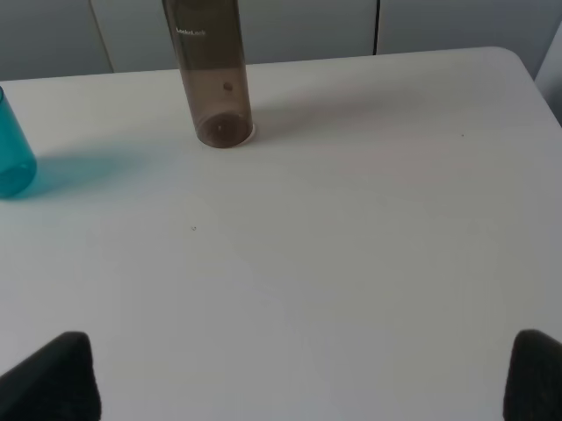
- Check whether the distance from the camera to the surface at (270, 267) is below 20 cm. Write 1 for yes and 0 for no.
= 0
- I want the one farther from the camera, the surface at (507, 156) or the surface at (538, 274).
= surface at (507, 156)
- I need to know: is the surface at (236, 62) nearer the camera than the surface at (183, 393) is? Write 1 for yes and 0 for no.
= 0
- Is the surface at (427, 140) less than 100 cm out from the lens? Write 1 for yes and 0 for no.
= 1
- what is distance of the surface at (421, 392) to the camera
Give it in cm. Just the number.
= 36.6
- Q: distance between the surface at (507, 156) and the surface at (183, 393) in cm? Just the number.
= 38.0
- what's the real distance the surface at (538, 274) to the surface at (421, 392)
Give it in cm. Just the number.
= 14.8
